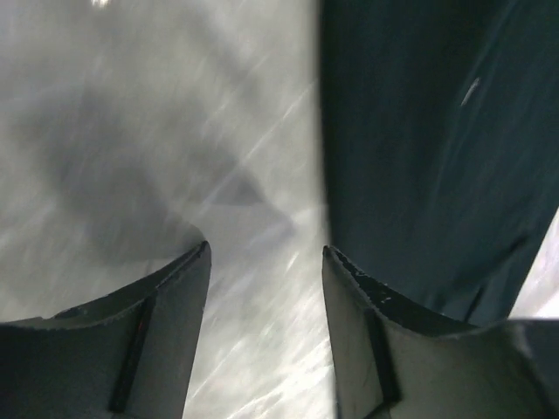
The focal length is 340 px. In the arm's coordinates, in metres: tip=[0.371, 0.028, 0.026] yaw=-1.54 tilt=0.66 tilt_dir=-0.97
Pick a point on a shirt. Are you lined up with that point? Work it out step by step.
Shirt: pixel (419, 131)
Spot straight below the gripper: (248, 235)
Error right in the picture ≈ 0.101 m
Error up in the picture ≈ 0.035 m
Picture right, in the arm's axes = (cos(yaw), sin(yaw)) = (cos(-1.54), sin(-1.54)) = (0.031, -1.000)
Picture up, in the arm's axes = (-sin(yaw), cos(yaw)) = (1.000, 0.031)
Move = error right · picture right + error up · picture up = 0.101 · (0.031, -1.000) + 0.035 · (1.000, 0.031) = (0.038, -0.100) m
Target = tip + move = (0.371, 0.028) + (0.038, -0.100) = (0.409, -0.072) m
Distance to move = √(0.038² + (-0.100)²) = 0.107 m
Lined up (within 0.02 m)? 0.107 ≥ 0.02, so no
